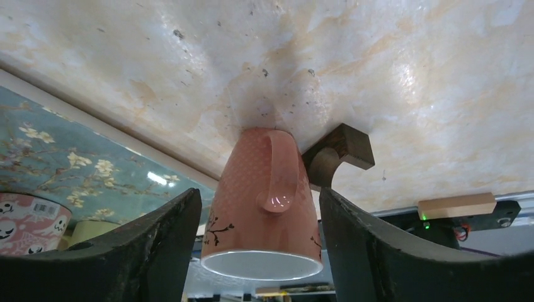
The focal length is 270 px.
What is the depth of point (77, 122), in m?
0.195
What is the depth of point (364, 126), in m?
0.218
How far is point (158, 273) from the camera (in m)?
0.093
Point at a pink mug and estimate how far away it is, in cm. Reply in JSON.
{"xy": [262, 240], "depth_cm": 15.3}
